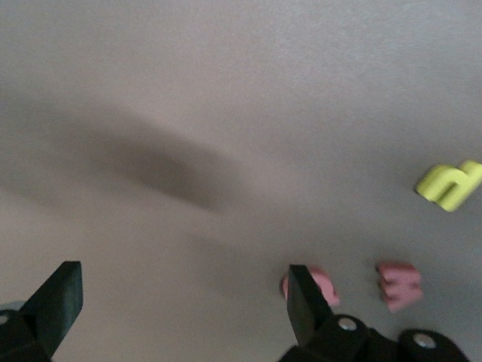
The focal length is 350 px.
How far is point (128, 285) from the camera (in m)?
0.240
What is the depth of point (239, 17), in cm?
18.0
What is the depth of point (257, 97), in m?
0.195
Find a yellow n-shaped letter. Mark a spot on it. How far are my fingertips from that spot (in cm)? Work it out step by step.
Where the fingertips would meet: pixel (185, 281), depth ≈ 16.4 cm
Yellow n-shaped letter: pixel (446, 186), depth ≈ 21.3 cm
Forward = object depth - fingertip depth = 21.3 - 16.4 = 4.9 cm
Right of the fingertips ≈ 15.7 cm
Down from the fingertips ≈ -3.9 cm
Total distance = √(forward² + right² + down²) = √(4.9² + 15.7² + (-3.9)²) = 16.9 cm
